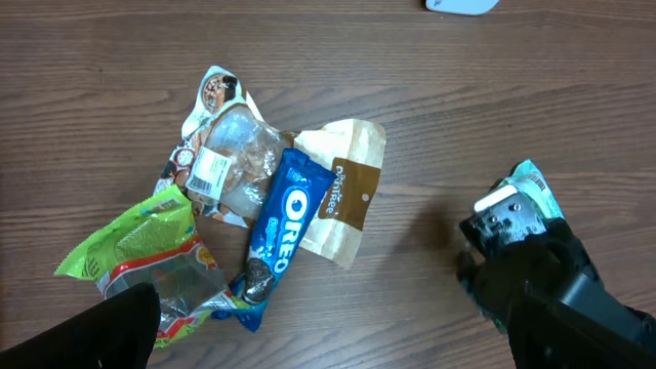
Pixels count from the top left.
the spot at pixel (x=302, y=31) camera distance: 39.5 cm
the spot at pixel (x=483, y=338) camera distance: 41.1 cm
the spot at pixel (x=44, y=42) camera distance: 35.1 cm
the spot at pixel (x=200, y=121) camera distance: 33.8 cm
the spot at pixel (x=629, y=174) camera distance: 45.5 cm
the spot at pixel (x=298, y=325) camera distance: 37.8 cm
